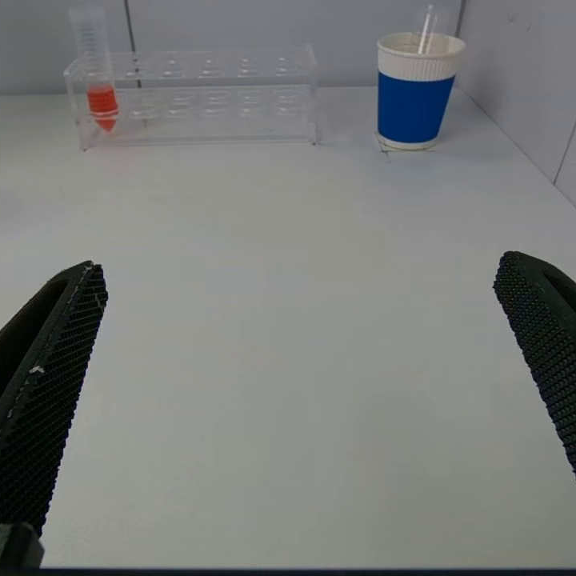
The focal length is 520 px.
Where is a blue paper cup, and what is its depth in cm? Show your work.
Location: (414, 74)
Edge pixels: (421, 40), (421, 149)
Size in pixels = 149 - 40 = 109 px
True size: about 9.8 cm
Depth = focal length * true size / size in pixels = 520 * 9.8 / 109 = 46.8 cm
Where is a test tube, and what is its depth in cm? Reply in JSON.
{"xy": [94, 77], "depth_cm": 49.7}
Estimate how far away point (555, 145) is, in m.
0.441
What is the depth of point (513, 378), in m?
0.281
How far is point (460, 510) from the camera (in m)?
0.223
